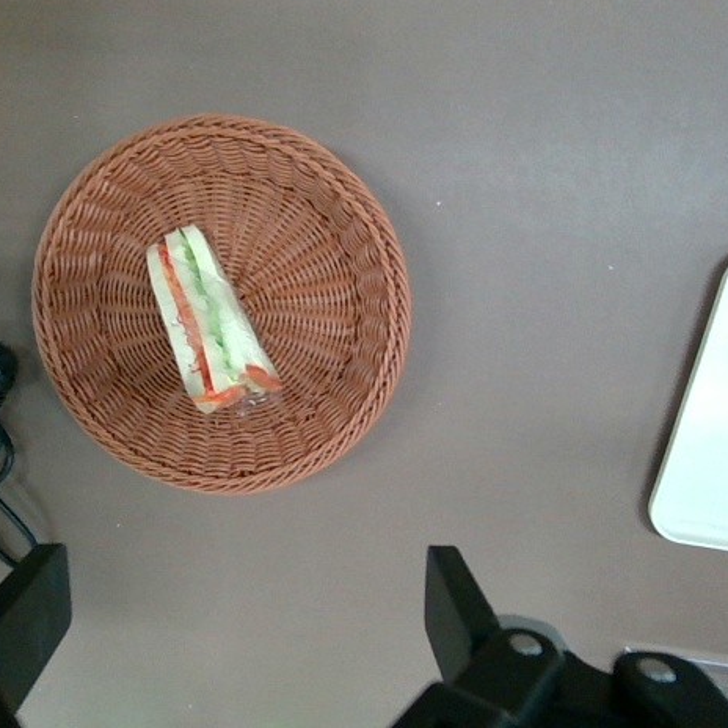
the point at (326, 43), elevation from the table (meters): 0.00
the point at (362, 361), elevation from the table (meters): 0.03
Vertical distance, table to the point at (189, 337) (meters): 0.10
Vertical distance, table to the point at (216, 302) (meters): 0.08
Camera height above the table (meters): 0.51
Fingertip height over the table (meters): 0.37
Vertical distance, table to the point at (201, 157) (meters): 0.03
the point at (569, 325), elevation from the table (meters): 0.00
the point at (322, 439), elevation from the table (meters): 0.05
